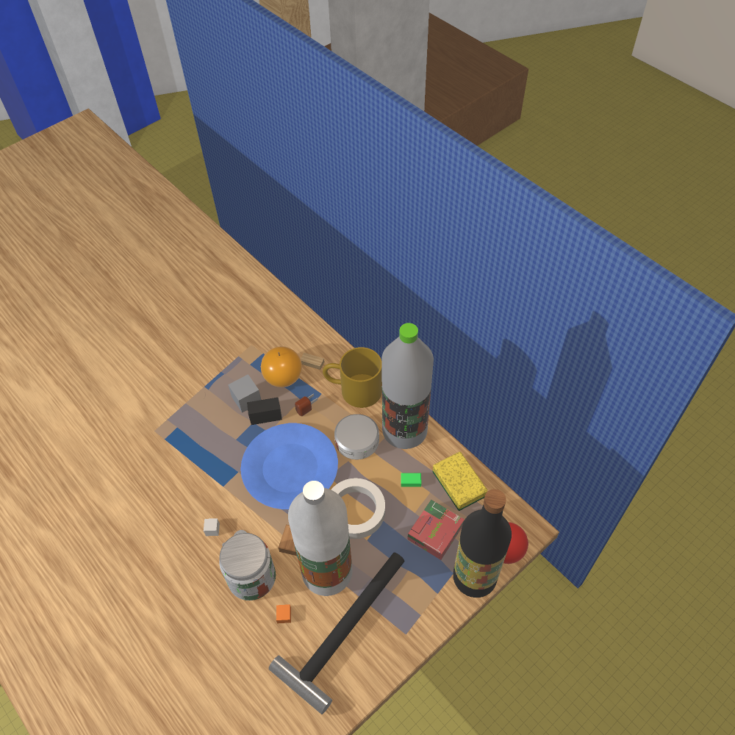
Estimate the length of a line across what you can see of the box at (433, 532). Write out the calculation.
Real size ≈ 8.2 cm
Edge pixels: (423, 548), (448, 510)
Size in the image = √((448 - 423)² + (548 - 510)²) = 45 px
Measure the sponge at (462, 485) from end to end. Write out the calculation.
Real size ≈ 9.7 cm
Edge pixels: (445, 458), (474, 502)
Size in the image = √((474 - 445)² + (502 - 458)²) = 53 px
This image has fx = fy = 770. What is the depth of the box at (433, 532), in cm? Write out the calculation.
Distance = focal length × real size / size in the image = 770 × 8.2 / 45 = 140.3 cm
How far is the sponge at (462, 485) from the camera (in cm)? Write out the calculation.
Distance = focal length × real size / size in the image = 770 × 9.7 / 53 = 140.9 cm
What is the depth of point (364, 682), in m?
1.224
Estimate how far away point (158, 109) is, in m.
3.497
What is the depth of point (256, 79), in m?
1.942
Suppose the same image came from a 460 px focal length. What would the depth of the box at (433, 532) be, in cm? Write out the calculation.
Distance = focal length × real size / size in the image = 460 × 8.2 / 45 = 83.8 cm
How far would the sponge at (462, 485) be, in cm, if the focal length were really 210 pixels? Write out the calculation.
Distance = focal length × real size / size in the image = 210 × 9.7 / 53 = 38.4 cm
